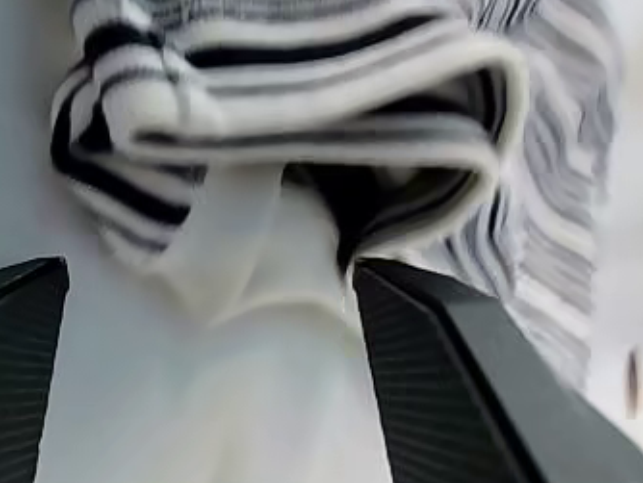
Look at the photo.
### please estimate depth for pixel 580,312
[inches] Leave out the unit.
11.4

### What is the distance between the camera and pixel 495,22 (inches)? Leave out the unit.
7.9

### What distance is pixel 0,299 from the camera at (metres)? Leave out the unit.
0.068

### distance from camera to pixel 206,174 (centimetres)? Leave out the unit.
10.4

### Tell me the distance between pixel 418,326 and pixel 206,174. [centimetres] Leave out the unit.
4.9

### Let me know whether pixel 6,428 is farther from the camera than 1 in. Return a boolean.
True

